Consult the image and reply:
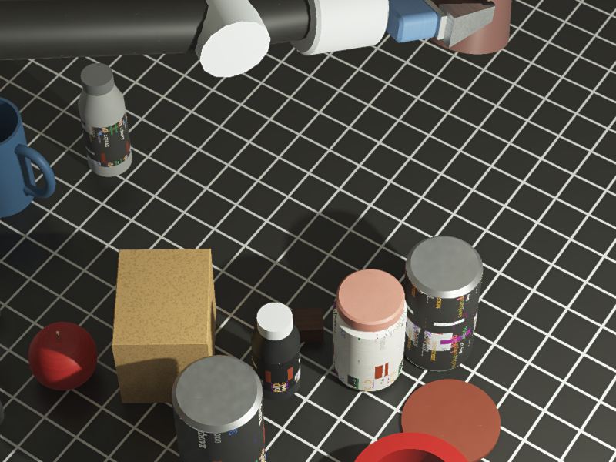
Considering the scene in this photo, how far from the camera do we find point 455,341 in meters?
1.412

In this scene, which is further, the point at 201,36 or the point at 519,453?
the point at 519,453

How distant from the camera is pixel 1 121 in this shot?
5.062ft

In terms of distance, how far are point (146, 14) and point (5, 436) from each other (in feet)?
1.327

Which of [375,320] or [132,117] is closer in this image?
[375,320]

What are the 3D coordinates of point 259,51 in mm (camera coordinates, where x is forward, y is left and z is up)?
(1307, 40, 146)

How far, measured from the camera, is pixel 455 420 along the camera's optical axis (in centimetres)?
141.4

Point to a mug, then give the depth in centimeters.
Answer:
(18,165), 152.0 centimeters

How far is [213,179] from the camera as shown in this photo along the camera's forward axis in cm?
158.7

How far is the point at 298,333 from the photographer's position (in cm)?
138.8

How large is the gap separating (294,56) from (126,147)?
0.223 meters

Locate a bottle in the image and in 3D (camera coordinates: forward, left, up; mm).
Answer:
[104,122], at (1526, 193, 103)

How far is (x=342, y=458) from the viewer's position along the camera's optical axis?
1.397 meters

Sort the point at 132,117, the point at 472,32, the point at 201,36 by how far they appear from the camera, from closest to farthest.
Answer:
1. the point at 201,36
2. the point at 472,32
3. the point at 132,117

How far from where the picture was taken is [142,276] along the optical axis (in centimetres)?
139.9

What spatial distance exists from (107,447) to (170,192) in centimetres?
28.7

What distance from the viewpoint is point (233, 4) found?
1.285 metres

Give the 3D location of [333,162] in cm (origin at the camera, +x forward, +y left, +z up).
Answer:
(160.0, -2.6, 6.8)

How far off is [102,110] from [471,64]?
0.403 m
